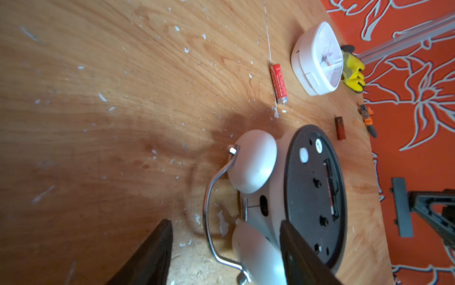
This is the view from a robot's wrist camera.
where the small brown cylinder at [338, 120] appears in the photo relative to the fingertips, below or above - above
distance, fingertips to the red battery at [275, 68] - 7 inches
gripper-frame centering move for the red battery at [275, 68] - 2 inches to the right / 3 inches up
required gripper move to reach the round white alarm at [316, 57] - 5 inches to the right / 3 inches up / 8 inches forward
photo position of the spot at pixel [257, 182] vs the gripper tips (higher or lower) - higher
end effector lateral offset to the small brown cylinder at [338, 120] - 9 inches to the right
